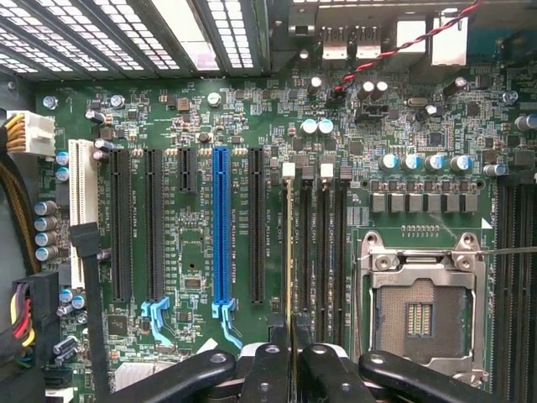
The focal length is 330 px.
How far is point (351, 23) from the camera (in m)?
0.169
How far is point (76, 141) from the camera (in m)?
0.185
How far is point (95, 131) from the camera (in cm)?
19.8
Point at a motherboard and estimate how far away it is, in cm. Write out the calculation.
Pixel: (250, 201)
Edge pixels: (54, 239), (496, 225)
Size in the image = √((496 - 54)² + (239 - 225)²) = 442 px
Physical size ≈ 26.5 cm
Depth = focal length × physical size / size in the image = 330 × 26.5 / 442 = 19.8 cm
